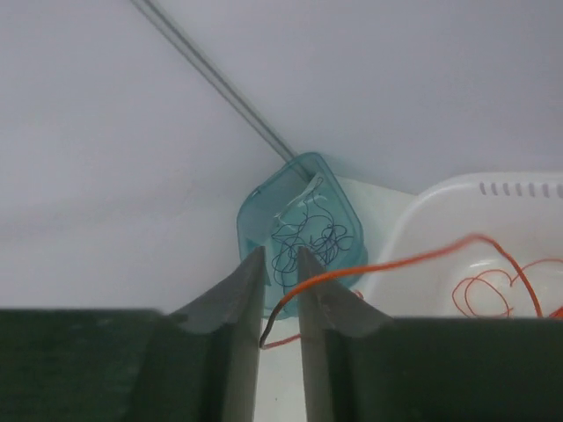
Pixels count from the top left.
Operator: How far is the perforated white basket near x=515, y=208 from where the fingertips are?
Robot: 0.361 m
